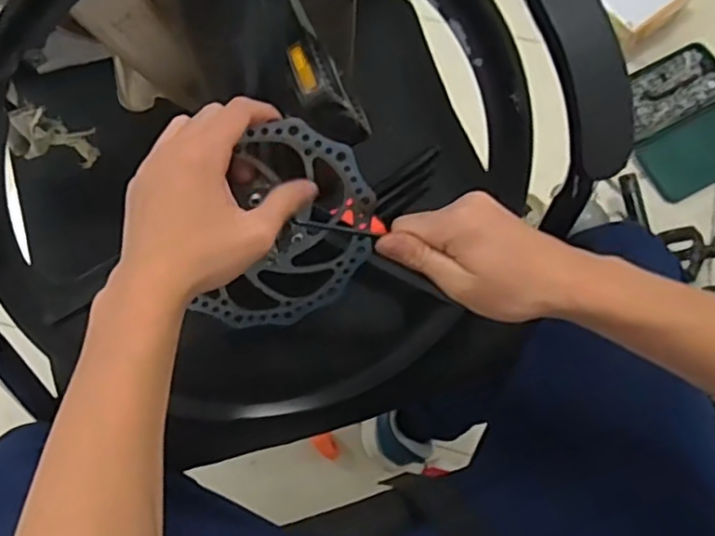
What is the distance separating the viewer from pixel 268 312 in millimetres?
466

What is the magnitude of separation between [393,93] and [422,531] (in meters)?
0.447

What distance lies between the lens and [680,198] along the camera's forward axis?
1227mm

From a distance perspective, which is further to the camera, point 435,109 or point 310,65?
point 435,109

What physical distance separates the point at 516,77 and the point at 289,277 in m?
0.211

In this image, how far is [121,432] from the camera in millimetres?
283

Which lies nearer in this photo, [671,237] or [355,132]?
[355,132]

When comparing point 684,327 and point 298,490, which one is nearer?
point 684,327

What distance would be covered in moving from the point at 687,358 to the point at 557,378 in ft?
0.667

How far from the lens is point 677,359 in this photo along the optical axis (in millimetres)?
387

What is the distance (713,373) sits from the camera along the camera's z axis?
37.8 cm

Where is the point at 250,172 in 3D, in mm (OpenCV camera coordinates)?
(-72, -62, 413)

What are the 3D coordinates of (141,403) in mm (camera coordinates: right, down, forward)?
(-107, 67, 298)

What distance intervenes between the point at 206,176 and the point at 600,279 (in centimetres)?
24.2

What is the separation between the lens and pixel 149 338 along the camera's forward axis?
1.022ft

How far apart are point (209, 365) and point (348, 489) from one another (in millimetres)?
474

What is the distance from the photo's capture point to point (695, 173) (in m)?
1.245

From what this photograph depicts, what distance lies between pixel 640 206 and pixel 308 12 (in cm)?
84.4

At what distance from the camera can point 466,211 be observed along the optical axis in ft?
1.342

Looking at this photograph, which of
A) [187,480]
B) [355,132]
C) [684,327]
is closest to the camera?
[684,327]

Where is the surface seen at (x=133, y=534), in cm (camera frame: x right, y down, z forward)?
(-10.2, 12.1, 27.1)

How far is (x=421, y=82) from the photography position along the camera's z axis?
0.714 m

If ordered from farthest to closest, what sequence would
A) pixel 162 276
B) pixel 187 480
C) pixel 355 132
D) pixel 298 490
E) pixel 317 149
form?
pixel 298 490 → pixel 187 480 → pixel 355 132 → pixel 317 149 → pixel 162 276
